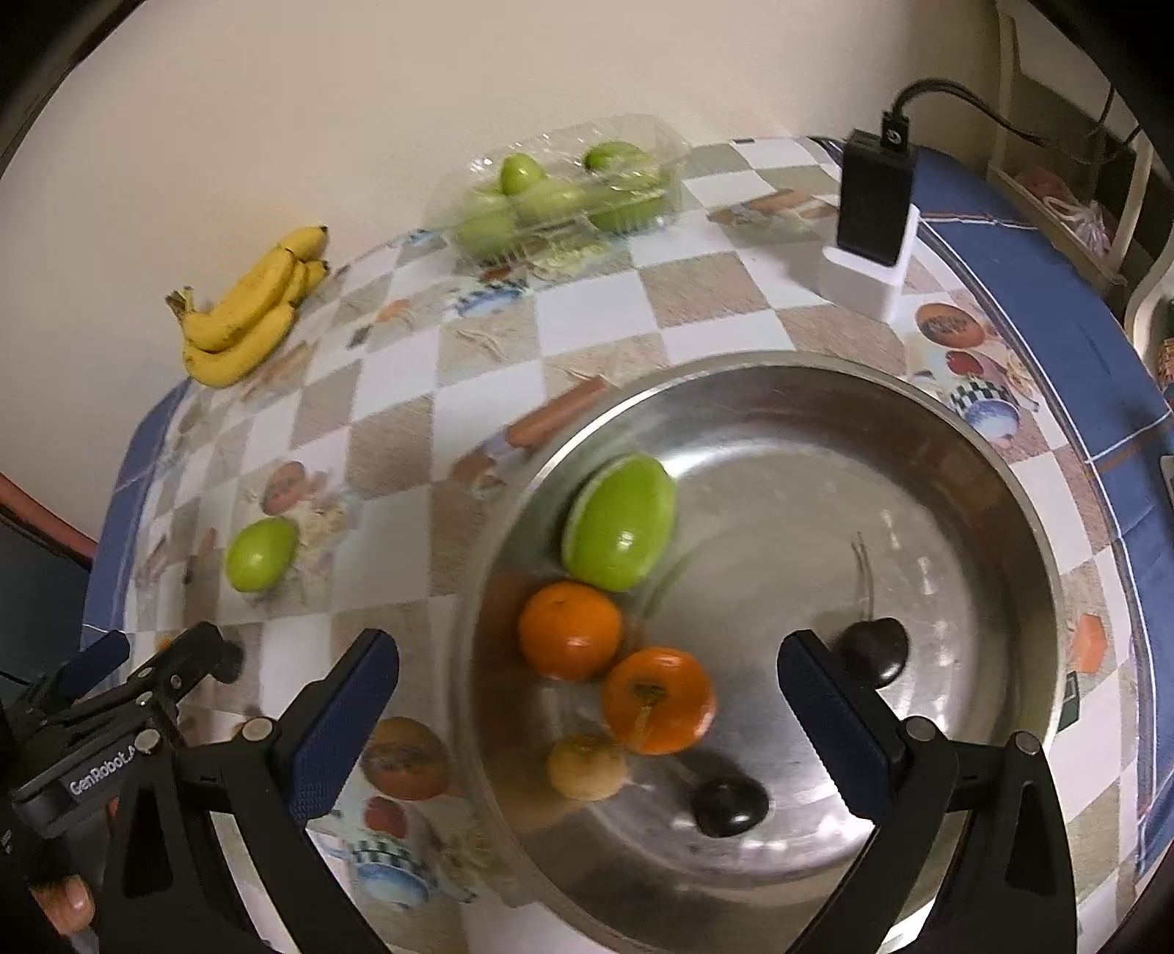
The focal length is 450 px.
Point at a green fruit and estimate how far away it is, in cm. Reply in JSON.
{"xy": [617, 531], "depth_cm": 15.4}
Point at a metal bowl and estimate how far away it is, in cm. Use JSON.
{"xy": [797, 459], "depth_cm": 17.4}
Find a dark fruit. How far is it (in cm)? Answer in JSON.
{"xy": [727, 806], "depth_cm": 11.3}
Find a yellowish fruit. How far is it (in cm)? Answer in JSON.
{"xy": [221, 369], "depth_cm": 33.8}
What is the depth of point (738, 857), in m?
0.119
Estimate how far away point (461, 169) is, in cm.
29.4
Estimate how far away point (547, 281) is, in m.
0.265
